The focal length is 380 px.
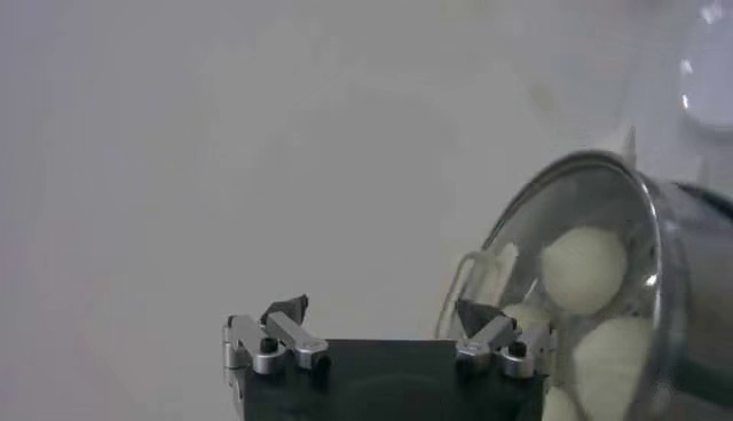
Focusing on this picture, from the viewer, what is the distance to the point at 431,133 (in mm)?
628

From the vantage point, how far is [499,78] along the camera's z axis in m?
0.64

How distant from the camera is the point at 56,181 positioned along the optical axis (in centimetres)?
58.9

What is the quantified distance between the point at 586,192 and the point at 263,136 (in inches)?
19.19

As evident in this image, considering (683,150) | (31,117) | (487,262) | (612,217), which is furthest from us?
(31,117)

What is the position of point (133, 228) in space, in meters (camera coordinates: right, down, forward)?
(-0.381, 0.026, 0.607)

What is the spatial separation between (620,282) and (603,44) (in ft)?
1.76

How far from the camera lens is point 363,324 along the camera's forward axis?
0.61 meters

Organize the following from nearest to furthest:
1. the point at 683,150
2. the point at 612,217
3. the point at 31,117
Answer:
the point at 612,217 < the point at 683,150 < the point at 31,117

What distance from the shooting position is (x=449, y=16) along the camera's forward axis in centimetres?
64.0

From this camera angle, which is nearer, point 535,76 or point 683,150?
point 683,150

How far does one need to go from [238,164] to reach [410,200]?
0.963ft

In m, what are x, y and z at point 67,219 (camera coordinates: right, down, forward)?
(-0.475, 0.011, 0.587)

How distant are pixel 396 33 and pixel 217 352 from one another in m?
0.60

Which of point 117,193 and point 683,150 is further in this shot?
point 117,193

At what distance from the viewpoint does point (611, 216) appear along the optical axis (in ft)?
1.04

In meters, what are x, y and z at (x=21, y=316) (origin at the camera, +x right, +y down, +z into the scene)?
(-0.541, 0.162, 0.582)

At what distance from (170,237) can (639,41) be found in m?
0.84

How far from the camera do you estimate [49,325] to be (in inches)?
22.96

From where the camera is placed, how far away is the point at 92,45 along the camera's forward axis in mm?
608

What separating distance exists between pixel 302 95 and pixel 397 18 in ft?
0.68

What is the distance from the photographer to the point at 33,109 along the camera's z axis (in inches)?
23.43

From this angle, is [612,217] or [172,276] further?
[172,276]
